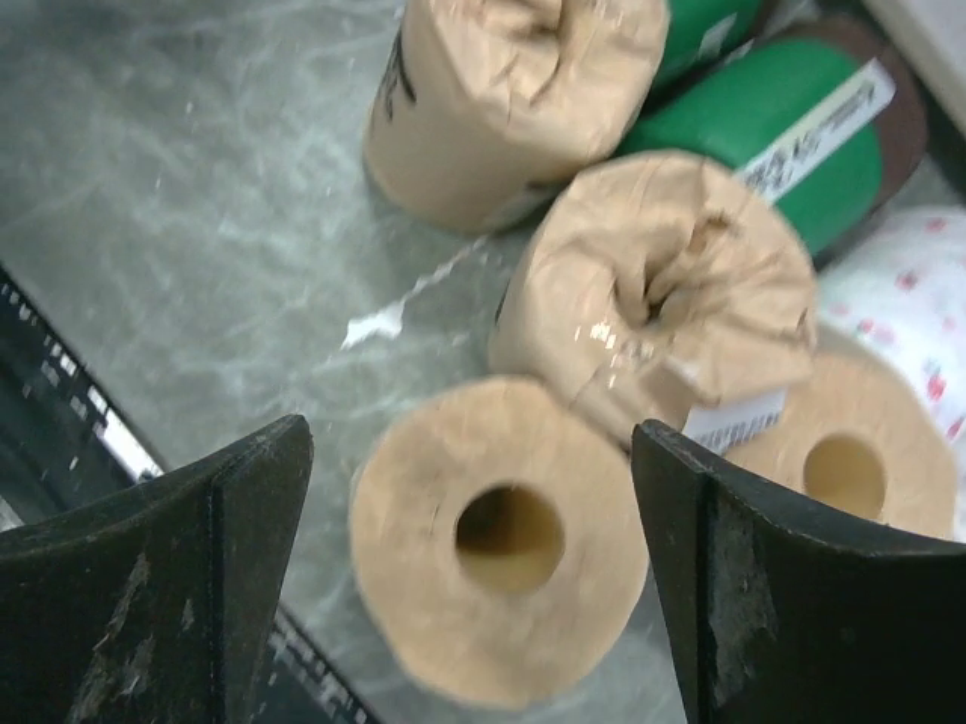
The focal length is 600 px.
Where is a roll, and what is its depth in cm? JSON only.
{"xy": [498, 534], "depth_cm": 24.9}
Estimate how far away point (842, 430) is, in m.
0.25
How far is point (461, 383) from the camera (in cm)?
32.4
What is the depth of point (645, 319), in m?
0.25
